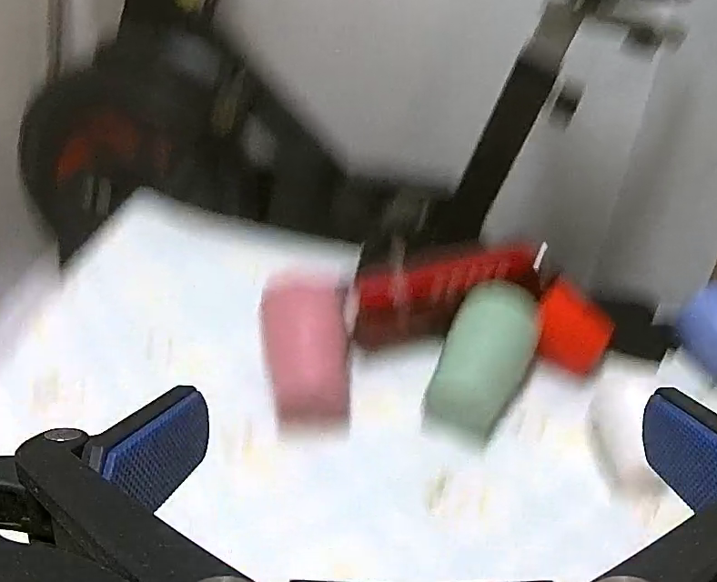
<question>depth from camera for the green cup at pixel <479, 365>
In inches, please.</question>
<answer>Estimated at 19.4 in.</answer>
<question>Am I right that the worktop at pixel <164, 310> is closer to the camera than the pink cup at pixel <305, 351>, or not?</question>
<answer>no</answer>
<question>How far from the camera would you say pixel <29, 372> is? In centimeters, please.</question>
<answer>Around 50.5 cm.</answer>
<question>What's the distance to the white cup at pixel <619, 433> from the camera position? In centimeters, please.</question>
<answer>Roughly 46.0 cm.</answer>
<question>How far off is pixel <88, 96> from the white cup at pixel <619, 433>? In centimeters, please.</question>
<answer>Around 92.1 cm.</answer>
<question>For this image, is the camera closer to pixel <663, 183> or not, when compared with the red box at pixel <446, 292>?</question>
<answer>no</answer>
